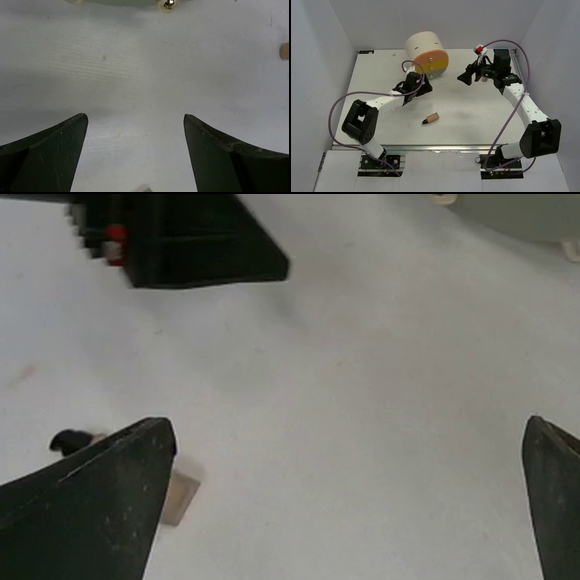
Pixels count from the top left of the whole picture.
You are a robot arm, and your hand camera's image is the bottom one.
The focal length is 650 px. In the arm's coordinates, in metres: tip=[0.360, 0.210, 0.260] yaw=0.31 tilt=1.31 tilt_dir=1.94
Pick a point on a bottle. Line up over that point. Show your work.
Bottle: at (181, 497)
Going straight down, the gripper lands at: (444, 561)
Gap right in the image ≈ -0.162 m
Gap up in the image ≈ 0.039 m
Image right, in the arm's axes = (cos(yaw), sin(yaw)) = (cos(0.31), sin(0.31)) = (0.952, 0.305)
Image up, in the arm's axes = (-sin(yaw), cos(yaw)) = (-0.305, 0.952)
Move = gap right · image right + gap up · image up = -0.162 · (0.952, 0.305) + 0.039 · (-0.305, 0.952) = (-0.166, -0.012) m
Goal = tip + move = (0.360, 0.210) + (-0.166, -0.012) = (0.194, 0.198) m
Distance to move = √((-0.166)² + (-0.012)²) = 0.166 m
Lined up before moving (within 0.02 m)? 0.166 ≥ 0.02, so no
